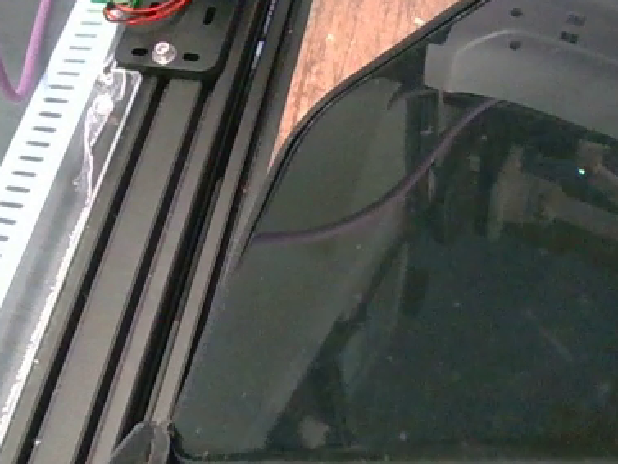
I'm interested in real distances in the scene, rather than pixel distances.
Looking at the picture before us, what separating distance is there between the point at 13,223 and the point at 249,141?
148 mm

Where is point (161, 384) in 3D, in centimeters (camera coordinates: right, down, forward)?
(-7.6, 7.8, 32.0)

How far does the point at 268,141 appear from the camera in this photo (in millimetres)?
378

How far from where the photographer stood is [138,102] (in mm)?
392

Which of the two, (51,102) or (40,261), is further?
(51,102)

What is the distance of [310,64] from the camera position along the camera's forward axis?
0.399 m

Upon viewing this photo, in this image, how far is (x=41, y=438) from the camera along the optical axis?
0.306 metres

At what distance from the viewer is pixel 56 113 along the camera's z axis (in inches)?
15.40

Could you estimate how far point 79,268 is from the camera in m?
0.344

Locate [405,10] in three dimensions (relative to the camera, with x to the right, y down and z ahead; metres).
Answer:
(0.060, -0.140, 0.414)

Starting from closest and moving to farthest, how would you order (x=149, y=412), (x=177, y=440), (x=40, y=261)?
1. (x=177, y=440)
2. (x=149, y=412)
3. (x=40, y=261)

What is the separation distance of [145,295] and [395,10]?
23.8 centimetres

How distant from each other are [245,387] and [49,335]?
277 millimetres

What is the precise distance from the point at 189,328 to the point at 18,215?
12.8cm

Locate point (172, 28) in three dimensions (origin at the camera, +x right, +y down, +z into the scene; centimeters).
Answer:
(-8.8, -13.2, 40.6)

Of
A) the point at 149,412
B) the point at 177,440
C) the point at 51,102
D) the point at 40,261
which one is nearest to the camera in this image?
the point at 177,440

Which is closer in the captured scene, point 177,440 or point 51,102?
point 177,440

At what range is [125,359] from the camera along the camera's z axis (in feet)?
1.058

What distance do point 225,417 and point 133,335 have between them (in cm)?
25.9

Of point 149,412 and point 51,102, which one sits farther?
point 51,102

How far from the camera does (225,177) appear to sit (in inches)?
14.60

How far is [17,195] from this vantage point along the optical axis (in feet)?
1.205

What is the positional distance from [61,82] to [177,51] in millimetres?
81
